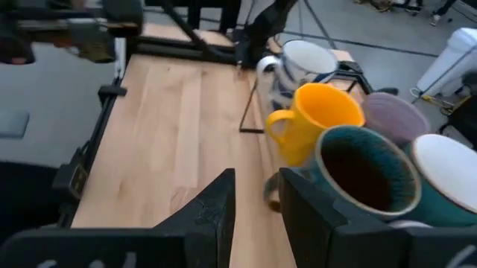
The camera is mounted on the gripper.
[request] Someone sees this photo reflected in a mirror. Which half, left or right, should they look at to find the yellow mug at pixel (325, 108)?
1: left
2: right
[reply] 1: left
[request] In a top-to-bottom list of what's in the photo, would the yellow mug at pixel (325, 108) be placed after the blue mug at pixel (307, 62)?
1: no
2: yes
[reply] 2: yes
